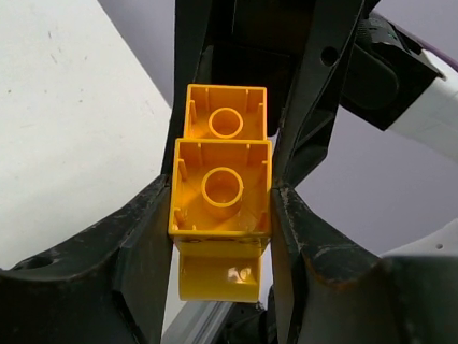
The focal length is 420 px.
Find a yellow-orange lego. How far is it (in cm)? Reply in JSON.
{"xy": [218, 231], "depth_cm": 12.8}
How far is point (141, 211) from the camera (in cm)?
10.7
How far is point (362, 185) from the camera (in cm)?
74.8
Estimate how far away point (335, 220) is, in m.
0.78
